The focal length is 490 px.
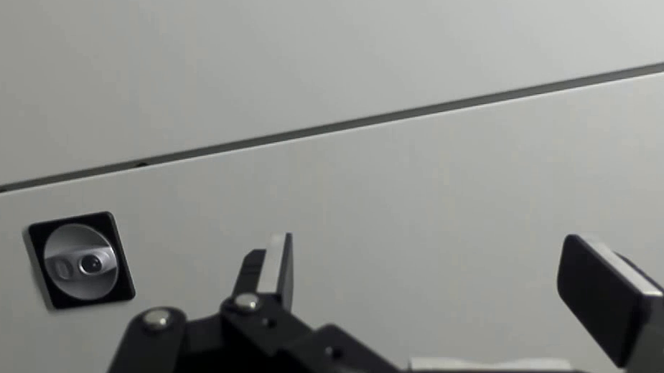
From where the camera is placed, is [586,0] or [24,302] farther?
[24,302]

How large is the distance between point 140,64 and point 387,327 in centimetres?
30.2

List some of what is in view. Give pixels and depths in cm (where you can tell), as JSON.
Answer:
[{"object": "cabinet door", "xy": [377, 191], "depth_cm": 38.7}, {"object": "handle", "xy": [81, 261]}]

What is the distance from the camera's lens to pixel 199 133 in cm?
39.5

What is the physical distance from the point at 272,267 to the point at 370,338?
0.317 meters

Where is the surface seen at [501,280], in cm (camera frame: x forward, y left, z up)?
(40.5, -13.9, -7.7)

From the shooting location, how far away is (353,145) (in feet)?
1.250

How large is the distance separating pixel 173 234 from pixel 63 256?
3.91 inches

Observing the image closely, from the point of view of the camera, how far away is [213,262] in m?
0.413

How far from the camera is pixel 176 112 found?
1.325 ft

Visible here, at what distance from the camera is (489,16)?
366mm

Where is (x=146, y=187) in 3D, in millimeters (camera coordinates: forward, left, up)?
(404, 153, -1)

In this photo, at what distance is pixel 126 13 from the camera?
1.283 ft

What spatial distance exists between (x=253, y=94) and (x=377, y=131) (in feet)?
0.345

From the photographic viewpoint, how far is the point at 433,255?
1.311 ft

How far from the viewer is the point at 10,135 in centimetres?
41.6
